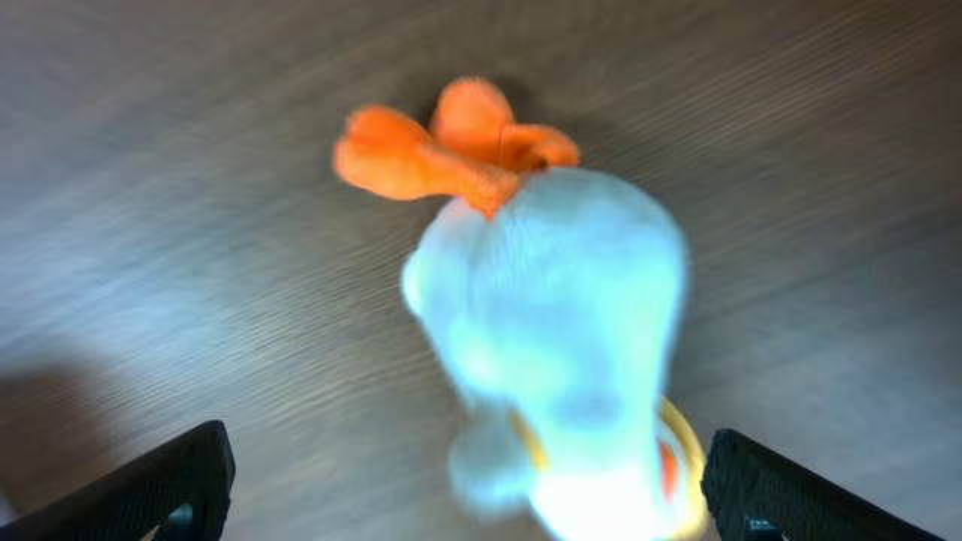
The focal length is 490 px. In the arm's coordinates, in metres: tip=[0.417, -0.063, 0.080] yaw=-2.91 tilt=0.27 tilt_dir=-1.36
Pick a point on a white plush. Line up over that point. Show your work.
White plush: at (543, 287)
Going straight down, the gripper lands at: (475, 376)
Error right in the picture ≈ 0.016 m
Error up in the picture ≈ 0.026 m
Picture right, in the arm's axes = (cos(yaw), sin(yaw)) = (cos(-2.91), sin(-2.91)) = (-0.973, -0.230)
Picture up, in the arm's axes = (-sin(yaw), cos(yaw)) = (0.230, -0.973)
Move = error right × picture right + error up × picture up = 0.016 × (-0.973, -0.230) + 0.026 × (0.230, -0.973) = (-0.010, -0.029) m
Target = tip + move = (0.417, -0.063) + (-0.010, -0.029) = (0.407, -0.092) m
Distance to move = √((-0.010)² + (-0.029)²) = 0.031 m
Lined up before the move (within 0.02 m)? 0.031 ≥ 0.02, so no
